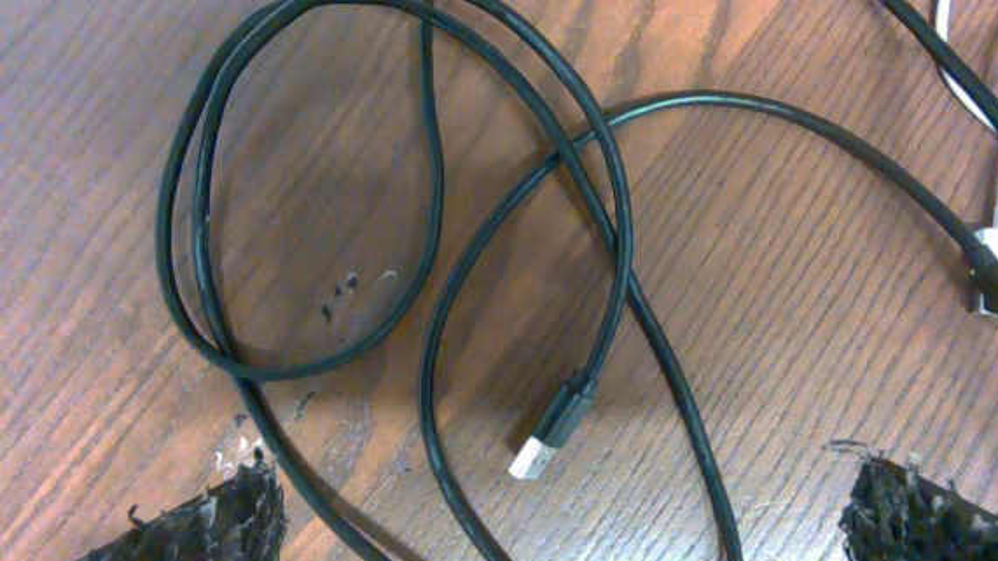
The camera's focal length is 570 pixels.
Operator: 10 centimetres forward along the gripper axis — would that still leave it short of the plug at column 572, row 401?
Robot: No.
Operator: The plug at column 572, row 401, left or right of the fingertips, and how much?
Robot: Close to 0.5 centimetres right.
